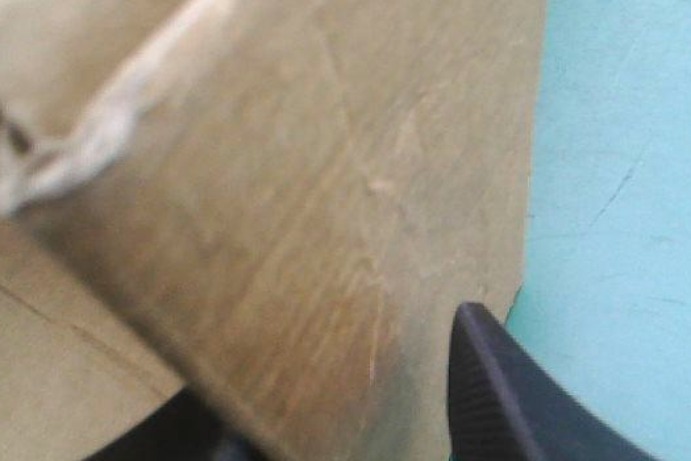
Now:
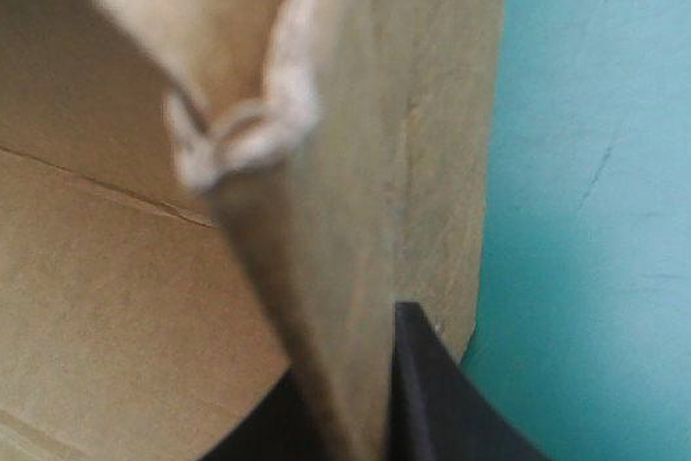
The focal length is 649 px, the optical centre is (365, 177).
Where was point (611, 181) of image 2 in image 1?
[628, 201]
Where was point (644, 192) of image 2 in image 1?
[659, 218]
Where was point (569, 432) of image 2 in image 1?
hidden
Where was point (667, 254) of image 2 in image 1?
[674, 280]
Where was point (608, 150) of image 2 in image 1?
[630, 172]
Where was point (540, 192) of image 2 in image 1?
[556, 203]
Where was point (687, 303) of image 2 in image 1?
[687, 330]
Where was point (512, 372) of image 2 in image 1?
hidden
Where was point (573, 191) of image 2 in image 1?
[589, 206]
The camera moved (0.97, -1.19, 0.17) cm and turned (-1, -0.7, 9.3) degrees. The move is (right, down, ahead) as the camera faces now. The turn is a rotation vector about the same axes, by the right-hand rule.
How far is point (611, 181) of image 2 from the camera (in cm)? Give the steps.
In image 1: (628, 201)
Lens distortion: small
Corrected for the turn = (628, 201) rotated by (1, 0.7, -9.3) degrees = (637, 146)
Parallax in y = 146 - 181 = -35 px
Pixels from centre = 146 - 177 = -31 px
Depth = (focal length * move down - pixels from centre * move ahead) / parallax = (649 * (-1.19) - (-31) * 0.17) / (-35) = (-772.31 - (-5.27)) / (-35) = -767.04 / (-35) = 21.9 cm
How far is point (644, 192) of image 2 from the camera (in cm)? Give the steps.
In image 1: (659, 218)
Lens distortion: small
Corrected for the turn = (659, 218) rotated by (1, 0.7, -9.3) degrees = (670, 158)
Parallax in y = 158 - 192 = -34 px
Pixels from centre = 158 - 177 = -19 px
Depth = (focal length * move down - pixels from centre * move ahead) / parallax = (649 * (-1.19) - (-19) * 0.17) / (-34) = (-772.31 - (-3.23)) / (-34) = -769.08 / (-34) = 22.6 cm
